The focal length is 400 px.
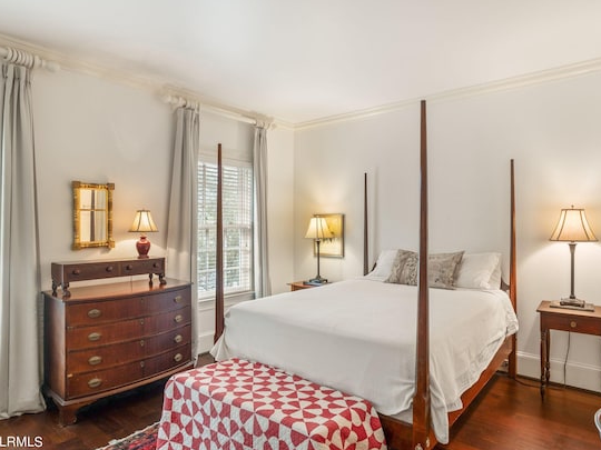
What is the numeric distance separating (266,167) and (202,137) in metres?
0.86

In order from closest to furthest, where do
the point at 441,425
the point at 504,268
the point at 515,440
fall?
the point at 441,425
the point at 515,440
the point at 504,268

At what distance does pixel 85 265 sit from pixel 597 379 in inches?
154

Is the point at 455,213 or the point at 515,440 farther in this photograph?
the point at 455,213

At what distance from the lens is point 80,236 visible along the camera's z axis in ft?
10.2

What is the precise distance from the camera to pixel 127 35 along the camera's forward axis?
2.70 metres

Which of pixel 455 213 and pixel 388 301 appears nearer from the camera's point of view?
pixel 388 301

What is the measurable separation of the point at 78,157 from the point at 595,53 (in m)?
4.00

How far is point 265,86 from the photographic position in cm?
368

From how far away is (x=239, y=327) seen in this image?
2574 mm

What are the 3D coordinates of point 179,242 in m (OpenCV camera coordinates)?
(-1.12, 0.16, 3.71)

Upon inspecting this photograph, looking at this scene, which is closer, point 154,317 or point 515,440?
point 515,440

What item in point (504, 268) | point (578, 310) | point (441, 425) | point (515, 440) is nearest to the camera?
point (441, 425)

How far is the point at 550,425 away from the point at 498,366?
1.50 ft

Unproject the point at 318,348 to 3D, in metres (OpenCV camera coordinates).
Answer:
(0.10, 0.66, 2.14)

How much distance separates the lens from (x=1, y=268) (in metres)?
2.68

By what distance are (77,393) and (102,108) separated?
2166mm

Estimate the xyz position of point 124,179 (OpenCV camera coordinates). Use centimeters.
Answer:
(-150, -39, 342)

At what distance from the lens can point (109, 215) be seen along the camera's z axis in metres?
3.30

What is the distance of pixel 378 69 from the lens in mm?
3252

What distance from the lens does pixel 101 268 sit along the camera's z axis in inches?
112

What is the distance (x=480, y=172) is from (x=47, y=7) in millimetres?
3474

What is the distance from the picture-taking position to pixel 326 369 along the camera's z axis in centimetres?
208
